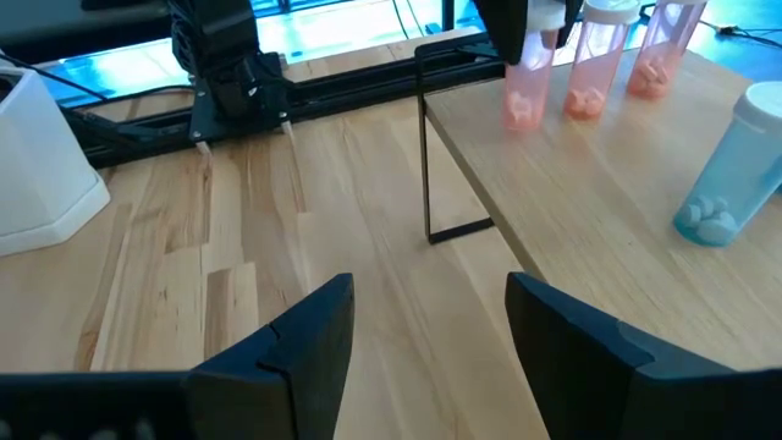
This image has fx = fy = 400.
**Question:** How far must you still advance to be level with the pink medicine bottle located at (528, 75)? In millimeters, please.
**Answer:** Approx. 131 mm.

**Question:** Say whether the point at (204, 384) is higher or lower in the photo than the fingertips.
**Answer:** The point at (204, 384) is lower in the photo.

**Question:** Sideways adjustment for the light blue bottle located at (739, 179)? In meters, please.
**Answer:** Best guess: 0.114 m to the right.

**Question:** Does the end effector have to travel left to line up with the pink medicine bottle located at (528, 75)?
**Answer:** Nope.

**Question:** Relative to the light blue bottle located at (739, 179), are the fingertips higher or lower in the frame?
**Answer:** In the frame, the fingertips appear lower than the light blue bottle located at (739, 179).

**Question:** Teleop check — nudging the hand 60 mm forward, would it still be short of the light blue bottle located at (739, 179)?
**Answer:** Nope.

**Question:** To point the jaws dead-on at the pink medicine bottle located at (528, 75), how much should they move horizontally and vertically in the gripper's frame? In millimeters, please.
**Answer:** You'd move 59 mm to the right and 54 mm up.

